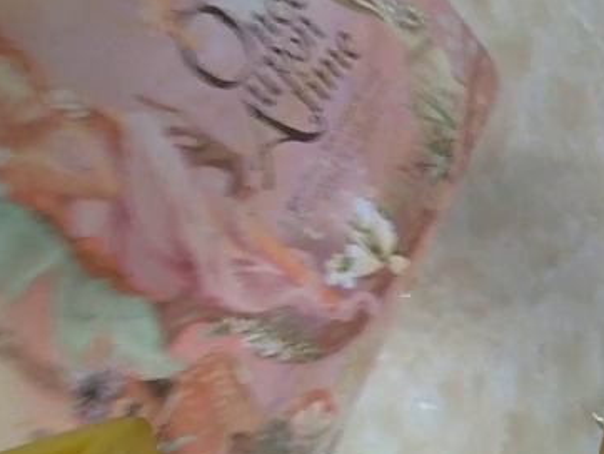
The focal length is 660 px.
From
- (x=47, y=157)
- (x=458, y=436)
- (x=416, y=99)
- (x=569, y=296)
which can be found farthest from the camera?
(x=569, y=296)

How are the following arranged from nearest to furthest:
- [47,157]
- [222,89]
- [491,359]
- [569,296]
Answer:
[47,157], [222,89], [491,359], [569,296]

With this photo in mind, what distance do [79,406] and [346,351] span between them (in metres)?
0.089

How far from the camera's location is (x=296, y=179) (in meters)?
0.224

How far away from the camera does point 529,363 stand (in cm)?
41.9

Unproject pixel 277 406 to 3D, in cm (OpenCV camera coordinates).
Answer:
(-0.7, 5.5, 20.6)

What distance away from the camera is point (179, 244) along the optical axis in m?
0.194

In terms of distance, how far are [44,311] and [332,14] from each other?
0.145m

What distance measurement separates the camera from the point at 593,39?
54.4 centimetres

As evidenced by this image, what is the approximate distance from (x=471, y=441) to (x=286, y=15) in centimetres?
26.7

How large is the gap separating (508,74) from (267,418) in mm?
342

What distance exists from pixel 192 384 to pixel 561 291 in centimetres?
34.0

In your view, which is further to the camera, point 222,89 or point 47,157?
point 222,89

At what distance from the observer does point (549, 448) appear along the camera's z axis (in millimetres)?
418

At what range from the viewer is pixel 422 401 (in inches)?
14.07

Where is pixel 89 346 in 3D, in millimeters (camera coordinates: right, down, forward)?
(-54, 31, 175)

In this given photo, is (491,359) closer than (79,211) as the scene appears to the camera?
No

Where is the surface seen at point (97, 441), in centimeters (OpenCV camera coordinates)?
(-2.5, 2.7, 8.6)

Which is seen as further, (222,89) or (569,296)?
(569,296)

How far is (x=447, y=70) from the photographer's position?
10.96 inches

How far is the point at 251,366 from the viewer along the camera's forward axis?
0.203m

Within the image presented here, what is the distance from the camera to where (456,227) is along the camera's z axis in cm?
39.6

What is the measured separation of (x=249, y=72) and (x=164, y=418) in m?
0.110
